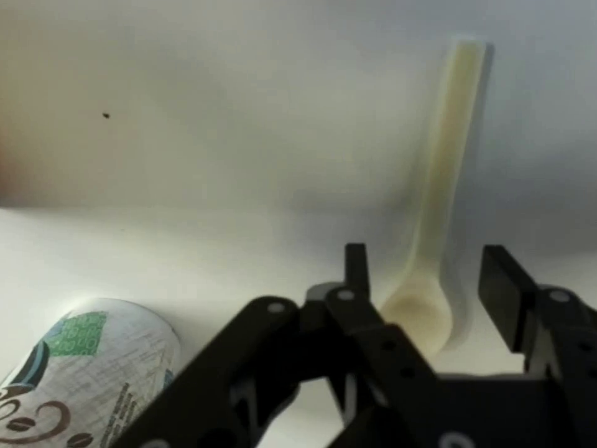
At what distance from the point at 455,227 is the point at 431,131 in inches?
1.79

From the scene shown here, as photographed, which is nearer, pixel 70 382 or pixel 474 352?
pixel 70 382

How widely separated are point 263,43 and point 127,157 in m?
0.073

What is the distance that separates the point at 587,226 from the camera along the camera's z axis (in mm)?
178

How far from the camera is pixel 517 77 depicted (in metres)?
0.148

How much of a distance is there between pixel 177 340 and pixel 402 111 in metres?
0.159

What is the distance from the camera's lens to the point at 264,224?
0.198 meters

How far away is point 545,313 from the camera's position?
0.112 metres

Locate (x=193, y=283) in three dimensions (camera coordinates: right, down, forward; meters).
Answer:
(-0.050, 0.028, 0.224)

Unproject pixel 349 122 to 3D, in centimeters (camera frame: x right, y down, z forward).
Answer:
(1.9, -3.7, 16.6)

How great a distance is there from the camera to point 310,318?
4.86 inches

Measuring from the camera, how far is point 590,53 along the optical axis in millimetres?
140

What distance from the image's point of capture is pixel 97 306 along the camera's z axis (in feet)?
0.755

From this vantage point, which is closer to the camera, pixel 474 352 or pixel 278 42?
pixel 278 42

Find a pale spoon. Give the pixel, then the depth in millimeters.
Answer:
[439, 193], 176 millimeters

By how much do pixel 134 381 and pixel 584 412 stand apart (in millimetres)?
174

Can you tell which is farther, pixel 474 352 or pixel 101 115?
pixel 474 352

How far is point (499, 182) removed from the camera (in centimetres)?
17.2
